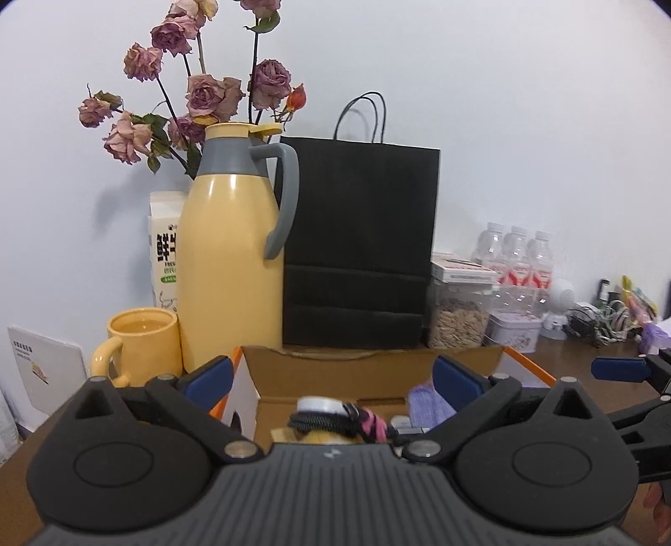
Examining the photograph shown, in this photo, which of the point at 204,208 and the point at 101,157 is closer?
the point at 204,208

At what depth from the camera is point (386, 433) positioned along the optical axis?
0.688ft

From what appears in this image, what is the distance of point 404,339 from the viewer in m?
0.50

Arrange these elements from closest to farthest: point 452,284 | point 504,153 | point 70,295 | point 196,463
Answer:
point 196,463
point 452,284
point 504,153
point 70,295

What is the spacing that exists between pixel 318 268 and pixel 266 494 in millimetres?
445

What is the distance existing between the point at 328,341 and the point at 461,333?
0.733 feet

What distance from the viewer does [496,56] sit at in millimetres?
492

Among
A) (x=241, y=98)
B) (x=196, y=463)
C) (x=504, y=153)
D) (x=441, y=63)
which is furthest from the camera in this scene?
(x=504, y=153)

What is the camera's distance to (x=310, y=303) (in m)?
0.49

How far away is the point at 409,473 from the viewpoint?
5.2 centimetres

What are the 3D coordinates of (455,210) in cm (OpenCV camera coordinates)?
(24.1, -13.8, 57.8)

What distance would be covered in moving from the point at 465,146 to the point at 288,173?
422 millimetres

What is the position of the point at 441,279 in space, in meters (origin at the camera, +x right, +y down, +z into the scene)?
(0.158, -0.001, 0.443)

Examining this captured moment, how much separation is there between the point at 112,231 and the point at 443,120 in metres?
0.74

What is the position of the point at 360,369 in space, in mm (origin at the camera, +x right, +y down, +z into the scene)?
(30, 98, 338)

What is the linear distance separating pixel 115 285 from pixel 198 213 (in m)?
0.46

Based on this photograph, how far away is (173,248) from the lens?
1.343 ft

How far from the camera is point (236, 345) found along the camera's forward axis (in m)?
0.35

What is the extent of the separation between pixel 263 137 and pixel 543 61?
0.71m

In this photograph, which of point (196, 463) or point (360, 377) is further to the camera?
point (360, 377)

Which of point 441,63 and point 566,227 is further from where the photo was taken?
point 566,227

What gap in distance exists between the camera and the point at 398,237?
1.550 feet

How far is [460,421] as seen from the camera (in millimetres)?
70
